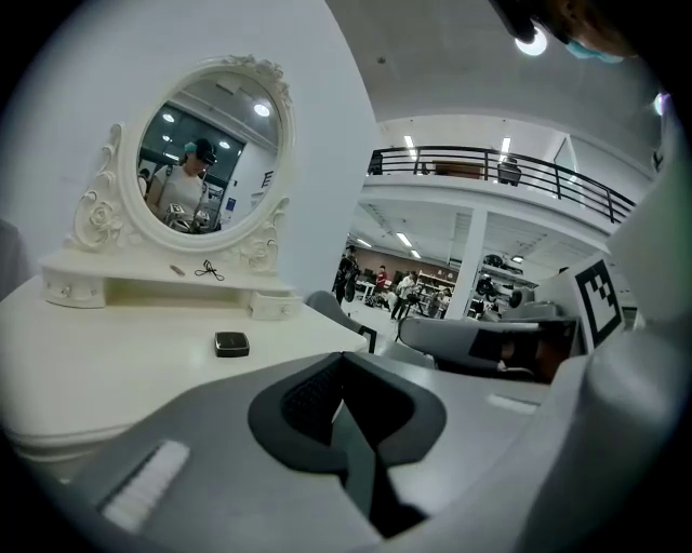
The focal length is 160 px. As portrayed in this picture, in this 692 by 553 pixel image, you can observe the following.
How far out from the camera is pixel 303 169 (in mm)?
628

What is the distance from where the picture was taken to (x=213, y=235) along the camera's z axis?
1.352 ft

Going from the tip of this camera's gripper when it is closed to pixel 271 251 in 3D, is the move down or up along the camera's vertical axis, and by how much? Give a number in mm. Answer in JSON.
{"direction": "up", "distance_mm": 142}

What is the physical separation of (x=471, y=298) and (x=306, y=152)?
8.439 feet

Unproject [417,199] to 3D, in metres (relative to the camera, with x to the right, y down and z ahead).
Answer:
(1.334, -1.343, 2.624)

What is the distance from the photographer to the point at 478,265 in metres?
1.953

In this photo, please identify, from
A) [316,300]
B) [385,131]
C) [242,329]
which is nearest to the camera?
[242,329]

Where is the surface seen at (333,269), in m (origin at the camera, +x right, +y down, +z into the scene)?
(-0.062, -0.028, 1.016)

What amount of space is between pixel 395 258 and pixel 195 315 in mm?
4758

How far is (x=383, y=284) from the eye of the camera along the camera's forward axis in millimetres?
4337

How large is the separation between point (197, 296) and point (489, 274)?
308.0cm

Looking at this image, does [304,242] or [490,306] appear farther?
[490,306]

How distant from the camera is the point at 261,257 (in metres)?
0.555

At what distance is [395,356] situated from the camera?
86.75 inches

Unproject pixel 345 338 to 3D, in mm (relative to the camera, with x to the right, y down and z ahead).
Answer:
(7, 211, 509)

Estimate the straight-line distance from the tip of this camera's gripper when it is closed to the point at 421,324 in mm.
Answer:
52

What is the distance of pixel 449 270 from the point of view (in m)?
4.132

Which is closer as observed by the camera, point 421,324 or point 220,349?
point 421,324

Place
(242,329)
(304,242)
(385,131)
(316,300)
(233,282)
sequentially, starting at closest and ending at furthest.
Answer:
(242,329) < (233,282) < (304,242) < (316,300) < (385,131)

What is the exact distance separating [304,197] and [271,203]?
200 millimetres

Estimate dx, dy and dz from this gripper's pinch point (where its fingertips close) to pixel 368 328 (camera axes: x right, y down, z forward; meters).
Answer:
(0.157, 0.315, 0.941)

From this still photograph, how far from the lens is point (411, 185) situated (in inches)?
104.59

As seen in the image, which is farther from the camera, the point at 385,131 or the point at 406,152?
the point at 385,131

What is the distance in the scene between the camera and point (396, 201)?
2.973m

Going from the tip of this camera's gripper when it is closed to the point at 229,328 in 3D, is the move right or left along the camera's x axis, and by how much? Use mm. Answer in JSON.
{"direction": "left", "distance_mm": 288}

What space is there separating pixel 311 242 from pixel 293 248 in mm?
117

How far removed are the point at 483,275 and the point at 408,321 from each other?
2792 millimetres
